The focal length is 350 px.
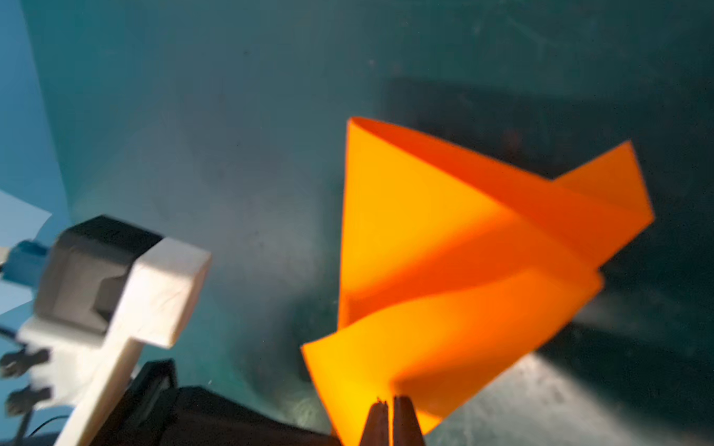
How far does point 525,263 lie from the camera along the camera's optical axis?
78mm

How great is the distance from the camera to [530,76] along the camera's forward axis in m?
0.084

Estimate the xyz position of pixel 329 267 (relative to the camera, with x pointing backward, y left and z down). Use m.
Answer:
(-0.153, 0.011, 0.018)

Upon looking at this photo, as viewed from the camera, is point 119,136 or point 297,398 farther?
point 119,136

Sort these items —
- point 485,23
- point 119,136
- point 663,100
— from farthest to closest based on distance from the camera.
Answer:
point 119,136 → point 485,23 → point 663,100

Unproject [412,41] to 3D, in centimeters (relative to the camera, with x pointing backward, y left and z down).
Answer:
(-10.5, -1.7, -5.1)

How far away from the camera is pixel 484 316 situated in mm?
85

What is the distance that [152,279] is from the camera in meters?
0.126

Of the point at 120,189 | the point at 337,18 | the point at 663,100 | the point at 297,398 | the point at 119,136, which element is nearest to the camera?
the point at 663,100

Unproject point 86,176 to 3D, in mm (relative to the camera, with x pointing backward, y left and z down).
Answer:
(-435, 314, -51)

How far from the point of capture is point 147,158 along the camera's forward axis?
0.916 ft

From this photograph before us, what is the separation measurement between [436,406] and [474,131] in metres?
0.073

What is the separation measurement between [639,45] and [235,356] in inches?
9.91

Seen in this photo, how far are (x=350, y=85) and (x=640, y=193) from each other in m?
0.091

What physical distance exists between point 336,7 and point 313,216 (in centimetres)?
7.5

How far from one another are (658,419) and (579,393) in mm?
17

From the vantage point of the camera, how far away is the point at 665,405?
0.256 feet

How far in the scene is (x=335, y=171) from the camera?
13.9 cm

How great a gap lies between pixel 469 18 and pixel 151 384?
18.3 centimetres

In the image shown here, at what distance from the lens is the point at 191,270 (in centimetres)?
13.5

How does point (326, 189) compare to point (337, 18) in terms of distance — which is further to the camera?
point (326, 189)

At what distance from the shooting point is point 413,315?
10.1cm
